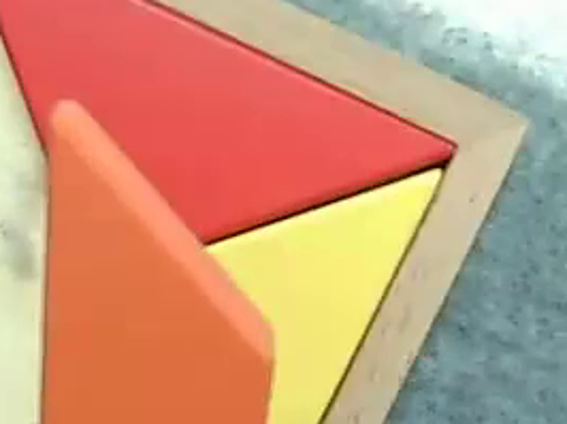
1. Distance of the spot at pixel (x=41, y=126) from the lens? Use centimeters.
16.2 centimeters from the camera.
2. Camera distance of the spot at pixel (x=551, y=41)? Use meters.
That's 0.177 meters.
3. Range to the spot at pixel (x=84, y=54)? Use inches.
It's roughly 6.4 inches from the lens.
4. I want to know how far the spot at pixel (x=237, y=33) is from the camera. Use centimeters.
16.4 centimeters or so.
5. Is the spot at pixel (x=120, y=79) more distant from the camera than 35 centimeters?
No.
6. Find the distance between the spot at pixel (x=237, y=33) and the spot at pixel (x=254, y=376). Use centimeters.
The distance is about 7.6 centimeters.
